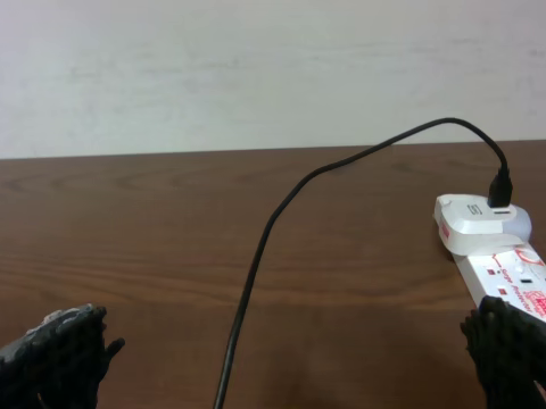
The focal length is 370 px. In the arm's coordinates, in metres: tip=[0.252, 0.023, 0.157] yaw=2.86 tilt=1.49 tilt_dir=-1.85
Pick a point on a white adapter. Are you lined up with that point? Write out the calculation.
White adapter: pixel (476, 222)
Spot straight below the gripper: below the image
Offset right in the image ≈ 0.158 m
Offset up in the image ≈ 0.201 m
Image right, in the arm's axes = (cos(yaw), sin(yaw)) = (cos(2.86), sin(2.86)) = (-0.961, 0.278)
Image up, in the arm's axes = (-sin(yaw), cos(yaw)) = (-0.278, -0.961)
Move = offset right * image right + offset up * image up = 0.158 * (-0.961, 0.278) + 0.201 * (-0.278, -0.961) = (-0.208, -0.149) m
Target = tip + move = (0.252, 0.023) + (-0.208, -0.149) = (0.044, -0.126) m
Length of the move = sqrt((-0.208)^2 + (-0.149)^2) = 0.256 m
Lined up (within 0.02 m)? 0.256 >= 0.02, so no
